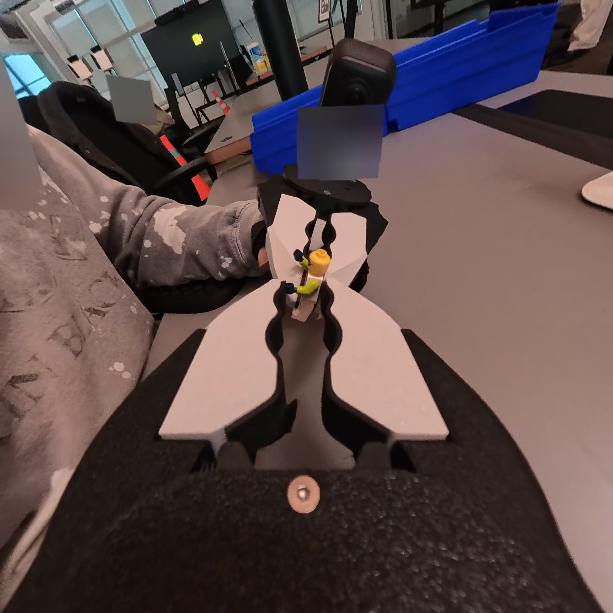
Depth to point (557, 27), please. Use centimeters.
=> Approx. 278 centimeters.
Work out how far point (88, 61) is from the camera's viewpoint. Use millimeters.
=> Approx. 4776 millimeters.
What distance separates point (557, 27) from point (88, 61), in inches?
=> Approx. 273 inches.
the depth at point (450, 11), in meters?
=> Approx. 3.44 meters.
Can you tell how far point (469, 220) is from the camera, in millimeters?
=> Approx. 314 millimeters.
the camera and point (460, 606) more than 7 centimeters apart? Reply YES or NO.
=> NO.
